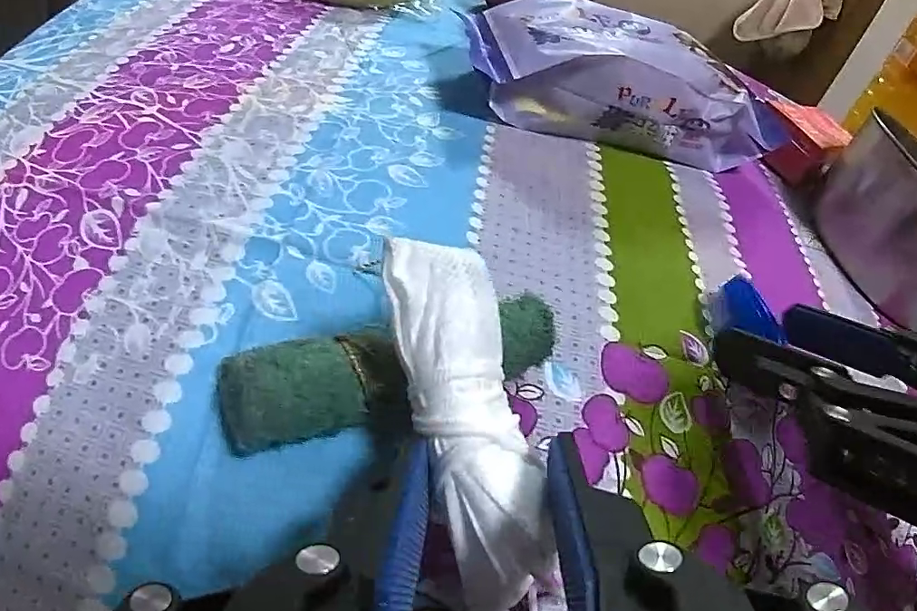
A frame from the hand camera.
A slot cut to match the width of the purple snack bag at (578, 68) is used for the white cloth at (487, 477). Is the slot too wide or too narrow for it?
Too wide.
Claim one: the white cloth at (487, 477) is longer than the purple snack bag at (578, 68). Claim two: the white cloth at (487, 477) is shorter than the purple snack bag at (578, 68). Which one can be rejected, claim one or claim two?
Claim one.
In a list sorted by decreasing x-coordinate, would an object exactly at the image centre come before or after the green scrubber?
Before.
